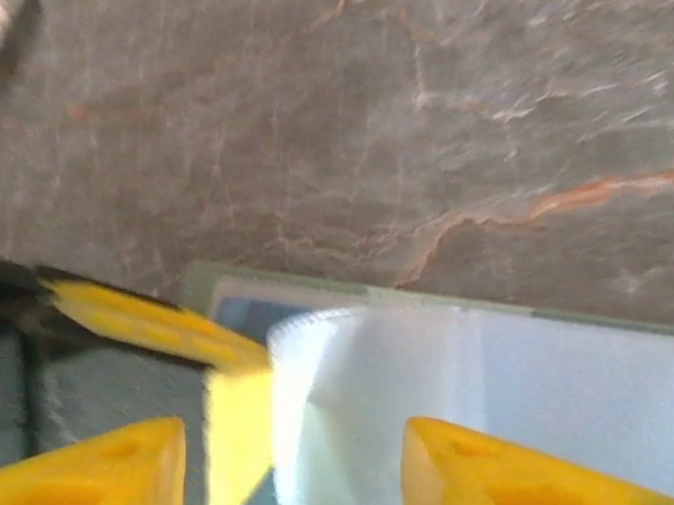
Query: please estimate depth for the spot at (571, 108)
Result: 16.8 centimetres.
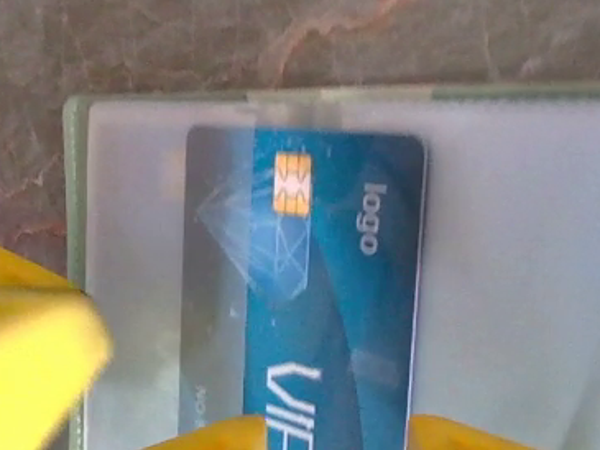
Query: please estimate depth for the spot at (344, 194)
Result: 11.3 centimetres.
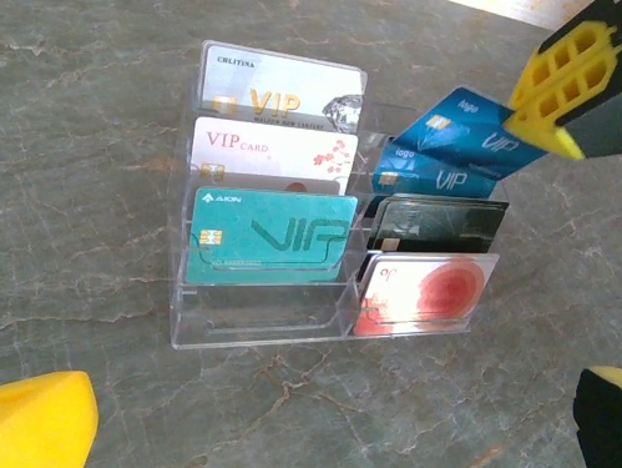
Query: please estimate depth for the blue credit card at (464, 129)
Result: 25.1 centimetres.
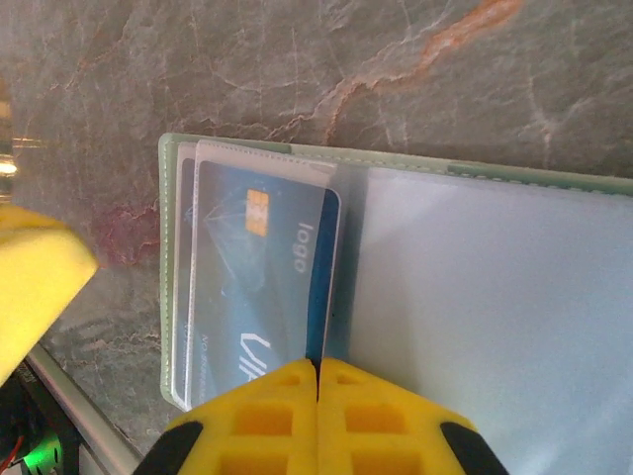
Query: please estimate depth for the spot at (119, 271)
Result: 18.7 centimetres.
